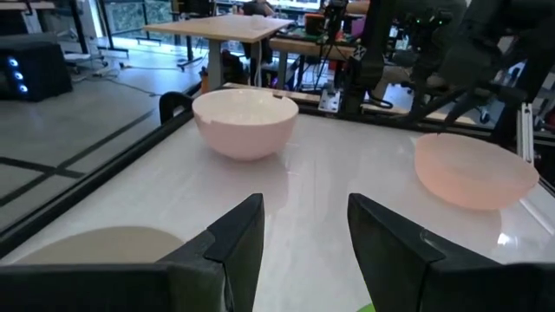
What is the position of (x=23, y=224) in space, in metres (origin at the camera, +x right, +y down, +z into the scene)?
(-0.283, 0.073, 0.307)

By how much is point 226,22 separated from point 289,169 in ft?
6.616

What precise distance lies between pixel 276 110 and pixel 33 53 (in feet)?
8.995

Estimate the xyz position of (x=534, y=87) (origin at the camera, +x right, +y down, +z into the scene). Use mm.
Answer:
(584, -162, 636)

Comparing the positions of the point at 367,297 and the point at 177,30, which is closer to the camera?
the point at 367,297

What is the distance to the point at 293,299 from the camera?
0.280 m

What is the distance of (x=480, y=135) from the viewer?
70.1 cm

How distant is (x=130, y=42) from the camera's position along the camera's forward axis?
3.932 meters

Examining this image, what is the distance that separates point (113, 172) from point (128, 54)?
4162mm

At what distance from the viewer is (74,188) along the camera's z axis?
0.365 m

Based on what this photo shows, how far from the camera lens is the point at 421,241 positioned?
0.066 meters

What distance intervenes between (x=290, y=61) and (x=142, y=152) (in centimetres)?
188.4

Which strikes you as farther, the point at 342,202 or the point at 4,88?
the point at 4,88

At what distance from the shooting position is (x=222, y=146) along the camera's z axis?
0.427 metres

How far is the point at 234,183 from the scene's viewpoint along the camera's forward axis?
0.451 m

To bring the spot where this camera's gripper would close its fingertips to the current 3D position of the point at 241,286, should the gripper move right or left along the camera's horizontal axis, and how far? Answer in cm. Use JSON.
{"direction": "left", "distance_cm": 2.0}

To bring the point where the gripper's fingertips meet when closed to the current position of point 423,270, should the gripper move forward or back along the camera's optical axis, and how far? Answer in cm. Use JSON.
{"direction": "back", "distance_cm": 5.2}

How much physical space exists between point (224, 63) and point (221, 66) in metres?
0.153

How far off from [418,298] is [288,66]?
2.222m

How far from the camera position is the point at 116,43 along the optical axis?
3.783 m

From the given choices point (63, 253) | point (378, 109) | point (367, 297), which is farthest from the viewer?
point (378, 109)

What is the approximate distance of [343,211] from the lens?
1.355 ft

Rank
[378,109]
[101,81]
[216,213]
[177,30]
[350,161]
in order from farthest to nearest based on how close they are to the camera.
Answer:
[101,81]
[177,30]
[378,109]
[350,161]
[216,213]

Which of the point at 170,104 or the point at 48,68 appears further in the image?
the point at 48,68

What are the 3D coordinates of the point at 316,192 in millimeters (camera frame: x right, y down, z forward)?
(59, 55, 450)

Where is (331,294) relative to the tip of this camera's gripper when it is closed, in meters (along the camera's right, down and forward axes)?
(0.043, 0.121, 0.179)

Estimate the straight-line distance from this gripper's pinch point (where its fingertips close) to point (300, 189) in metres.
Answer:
0.348
